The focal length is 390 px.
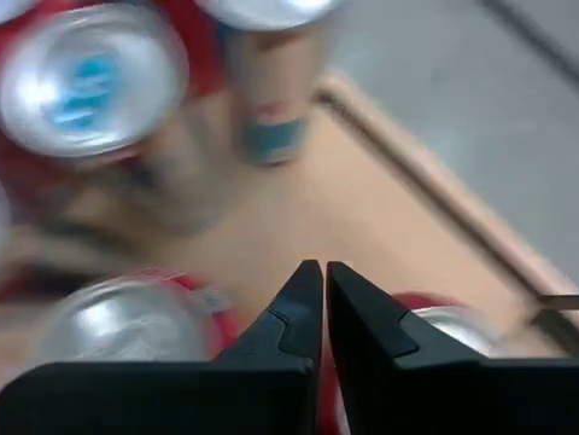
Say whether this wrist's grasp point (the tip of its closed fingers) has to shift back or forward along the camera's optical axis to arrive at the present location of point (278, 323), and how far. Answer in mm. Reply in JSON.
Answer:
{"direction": "back", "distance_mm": 40}

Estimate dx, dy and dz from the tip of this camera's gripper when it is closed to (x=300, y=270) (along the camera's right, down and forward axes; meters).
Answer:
(-0.009, -0.004, -0.011)

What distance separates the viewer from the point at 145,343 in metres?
0.12

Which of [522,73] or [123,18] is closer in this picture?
[123,18]

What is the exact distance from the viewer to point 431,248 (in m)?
0.25

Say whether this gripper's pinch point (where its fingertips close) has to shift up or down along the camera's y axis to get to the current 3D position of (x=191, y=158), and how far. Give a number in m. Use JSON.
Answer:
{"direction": "up", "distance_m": 0.041}

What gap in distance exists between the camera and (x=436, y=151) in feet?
3.71

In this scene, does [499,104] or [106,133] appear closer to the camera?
[106,133]

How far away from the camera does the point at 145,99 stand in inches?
4.84

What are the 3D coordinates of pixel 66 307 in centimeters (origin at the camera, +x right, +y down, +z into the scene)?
(-6.5, 2.6, 11.4)

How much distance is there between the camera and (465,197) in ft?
0.99

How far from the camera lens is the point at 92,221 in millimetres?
248

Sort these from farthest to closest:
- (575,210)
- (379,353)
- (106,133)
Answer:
(575,210) → (106,133) → (379,353)

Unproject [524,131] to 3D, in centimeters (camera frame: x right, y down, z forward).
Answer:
(70.8, -26.0, 116.3)

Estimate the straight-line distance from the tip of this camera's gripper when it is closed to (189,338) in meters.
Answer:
0.05

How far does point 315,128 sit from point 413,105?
100.0 centimetres

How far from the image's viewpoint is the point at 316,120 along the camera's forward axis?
0.27 metres

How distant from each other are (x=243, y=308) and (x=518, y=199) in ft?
3.63

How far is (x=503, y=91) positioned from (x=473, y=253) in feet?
3.80

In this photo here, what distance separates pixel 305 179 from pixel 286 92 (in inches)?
3.77

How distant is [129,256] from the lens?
243 mm

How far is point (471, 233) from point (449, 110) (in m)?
1.02

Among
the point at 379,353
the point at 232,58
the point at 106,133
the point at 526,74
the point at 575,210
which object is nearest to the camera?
the point at 379,353

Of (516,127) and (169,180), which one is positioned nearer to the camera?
(169,180)

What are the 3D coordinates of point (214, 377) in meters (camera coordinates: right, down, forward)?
(-0.007, 0.014, 0.035)

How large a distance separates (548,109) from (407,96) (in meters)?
0.45

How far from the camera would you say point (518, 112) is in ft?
3.86
